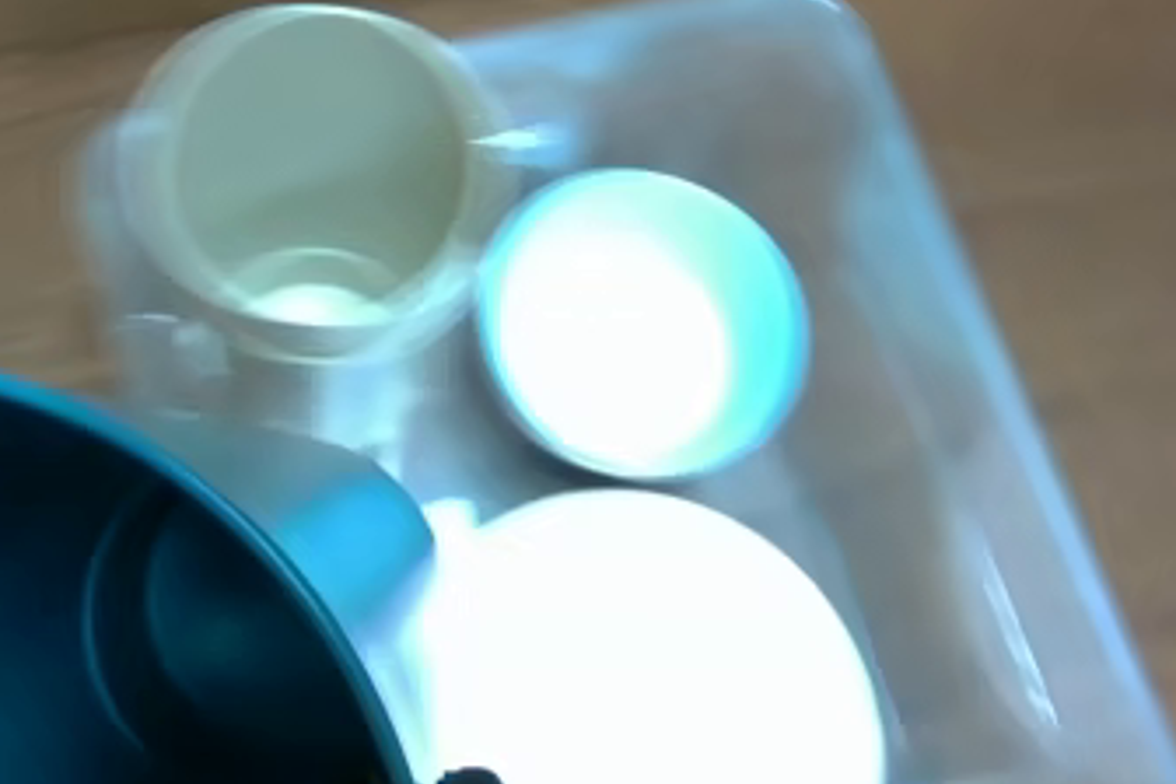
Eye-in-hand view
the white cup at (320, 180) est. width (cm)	9
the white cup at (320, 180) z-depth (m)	0.40
